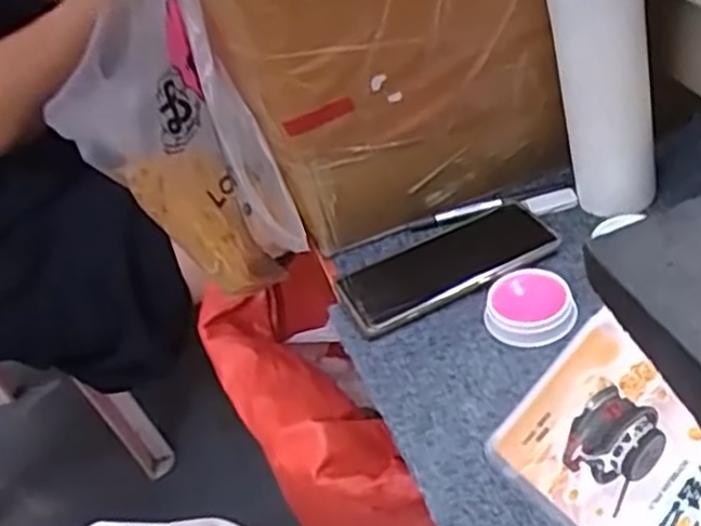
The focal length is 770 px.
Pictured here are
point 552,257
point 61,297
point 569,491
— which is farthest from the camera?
point 61,297

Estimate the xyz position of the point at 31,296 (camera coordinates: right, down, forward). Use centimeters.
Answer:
(-39.0, 4.1, 105.5)

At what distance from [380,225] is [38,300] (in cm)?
61.0

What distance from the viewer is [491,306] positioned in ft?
1.67

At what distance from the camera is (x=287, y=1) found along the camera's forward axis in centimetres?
48.5

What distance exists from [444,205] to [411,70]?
0.14m

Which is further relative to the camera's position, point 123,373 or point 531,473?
point 123,373

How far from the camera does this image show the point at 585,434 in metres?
0.41

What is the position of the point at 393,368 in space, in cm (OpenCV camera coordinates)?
(2.9, 6.9, 50.6)

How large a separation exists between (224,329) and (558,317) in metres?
0.45

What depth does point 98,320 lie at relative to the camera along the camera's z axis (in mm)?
1078

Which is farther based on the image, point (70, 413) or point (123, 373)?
point (70, 413)

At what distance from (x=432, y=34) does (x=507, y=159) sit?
152 mm

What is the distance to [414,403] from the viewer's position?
479 millimetres

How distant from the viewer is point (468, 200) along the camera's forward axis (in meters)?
0.61

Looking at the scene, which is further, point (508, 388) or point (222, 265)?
point (222, 265)

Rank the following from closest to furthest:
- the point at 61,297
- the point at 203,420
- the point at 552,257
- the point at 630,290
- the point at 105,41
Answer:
the point at 630,290
the point at 552,257
the point at 105,41
the point at 61,297
the point at 203,420

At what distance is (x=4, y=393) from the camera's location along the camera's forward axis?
1549 millimetres

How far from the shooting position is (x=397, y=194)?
59.2 cm

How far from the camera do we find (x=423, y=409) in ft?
1.55

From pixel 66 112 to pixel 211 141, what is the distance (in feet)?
0.46

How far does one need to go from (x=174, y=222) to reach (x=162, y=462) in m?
0.79

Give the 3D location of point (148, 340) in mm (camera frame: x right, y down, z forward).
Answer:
(-263, 103, 1099)
